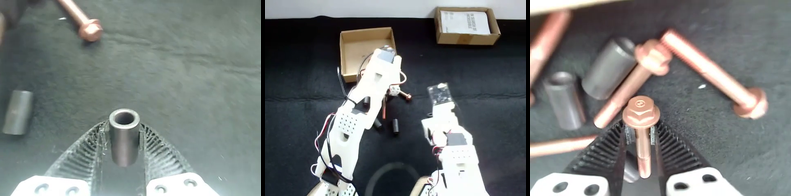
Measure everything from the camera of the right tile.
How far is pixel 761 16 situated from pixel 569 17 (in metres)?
0.12

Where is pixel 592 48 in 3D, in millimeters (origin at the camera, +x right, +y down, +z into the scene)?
(-44, -32, 129)

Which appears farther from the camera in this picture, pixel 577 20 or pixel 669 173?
pixel 577 20

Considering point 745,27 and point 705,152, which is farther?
point 705,152

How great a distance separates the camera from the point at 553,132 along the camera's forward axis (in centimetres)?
16.6

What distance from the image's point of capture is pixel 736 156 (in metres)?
0.17

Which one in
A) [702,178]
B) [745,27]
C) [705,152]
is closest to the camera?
[702,178]

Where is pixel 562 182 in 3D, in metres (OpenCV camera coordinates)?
(-0.036, 0.034, 0.071)

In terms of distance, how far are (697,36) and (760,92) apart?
0.06 meters

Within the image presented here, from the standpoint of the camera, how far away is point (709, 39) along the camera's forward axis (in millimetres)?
119

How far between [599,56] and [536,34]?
0.04 metres

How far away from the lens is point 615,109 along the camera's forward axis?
0.459 ft

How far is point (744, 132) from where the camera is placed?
0.519ft

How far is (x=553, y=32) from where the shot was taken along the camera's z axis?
0.376 ft

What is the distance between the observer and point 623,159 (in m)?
0.10

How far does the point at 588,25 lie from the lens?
4.75 inches

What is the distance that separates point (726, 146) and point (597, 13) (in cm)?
14.9

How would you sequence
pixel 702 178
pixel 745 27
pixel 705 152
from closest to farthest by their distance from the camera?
pixel 702 178 < pixel 745 27 < pixel 705 152

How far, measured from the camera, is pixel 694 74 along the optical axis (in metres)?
0.13

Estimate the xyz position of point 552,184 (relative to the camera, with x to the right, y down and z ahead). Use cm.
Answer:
(-3.9, 3.3, 6.9)

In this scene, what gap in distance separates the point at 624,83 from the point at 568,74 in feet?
0.14

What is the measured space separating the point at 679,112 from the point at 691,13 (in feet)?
0.25
